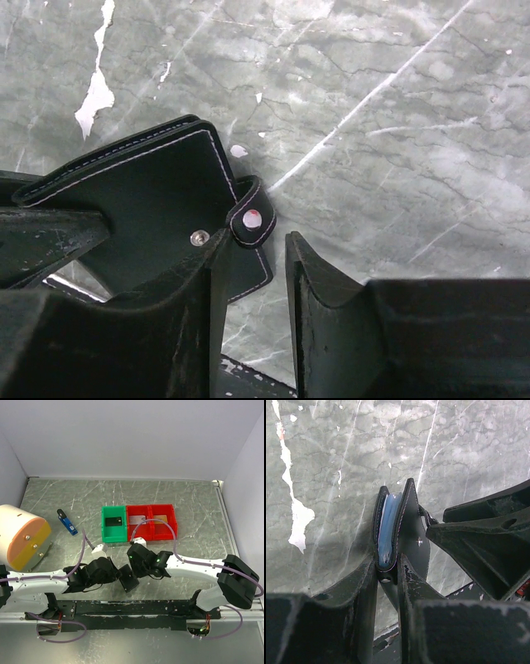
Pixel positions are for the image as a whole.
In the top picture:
my fingertips and the snap strap at (248, 220): how far apart? In inches, please. Answer: 0.4
